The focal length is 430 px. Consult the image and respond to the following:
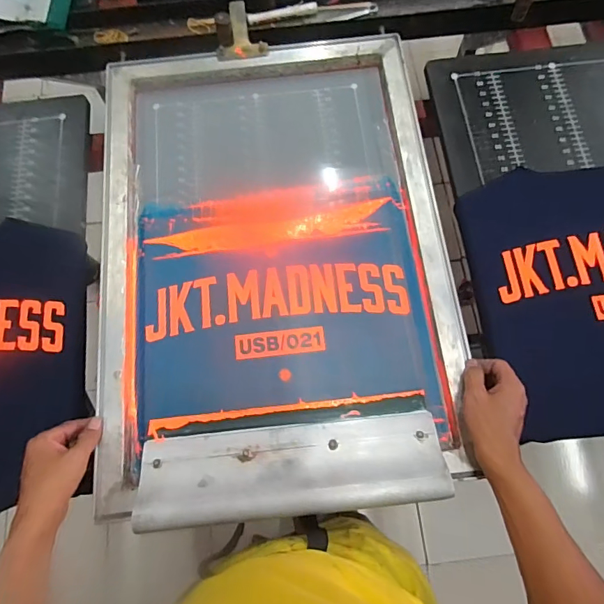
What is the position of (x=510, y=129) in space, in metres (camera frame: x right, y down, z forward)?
(0.318, -0.263, 0.662)

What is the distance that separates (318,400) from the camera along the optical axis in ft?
1.824

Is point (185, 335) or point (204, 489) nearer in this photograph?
point (204, 489)

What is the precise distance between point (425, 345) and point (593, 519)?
3.485 ft

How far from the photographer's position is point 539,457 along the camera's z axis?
1.250 meters

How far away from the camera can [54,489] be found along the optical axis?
45.6 cm

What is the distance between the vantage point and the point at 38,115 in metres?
0.688

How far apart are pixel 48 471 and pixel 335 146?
22.00 inches

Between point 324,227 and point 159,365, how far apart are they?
11.66 inches

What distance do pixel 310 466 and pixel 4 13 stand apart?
799 mm

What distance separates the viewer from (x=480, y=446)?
47.1cm

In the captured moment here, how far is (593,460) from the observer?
4.030ft

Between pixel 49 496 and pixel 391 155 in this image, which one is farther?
pixel 391 155

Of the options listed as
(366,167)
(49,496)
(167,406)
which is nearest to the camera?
(49,496)

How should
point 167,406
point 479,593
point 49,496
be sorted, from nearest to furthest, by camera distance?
point 49,496
point 167,406
point 479,593

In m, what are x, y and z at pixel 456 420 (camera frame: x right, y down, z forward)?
(0.187, 0.144, 0.526)

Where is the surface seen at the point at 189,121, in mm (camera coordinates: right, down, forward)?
(-176, -283, 681)

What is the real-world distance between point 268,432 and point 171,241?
0.301m

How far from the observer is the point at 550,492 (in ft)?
4.079

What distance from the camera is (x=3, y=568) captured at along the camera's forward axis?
1.318 ft

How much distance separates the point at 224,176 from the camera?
660mm

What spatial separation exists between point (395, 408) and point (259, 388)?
173 millimetres

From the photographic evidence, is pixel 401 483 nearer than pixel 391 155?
Yes
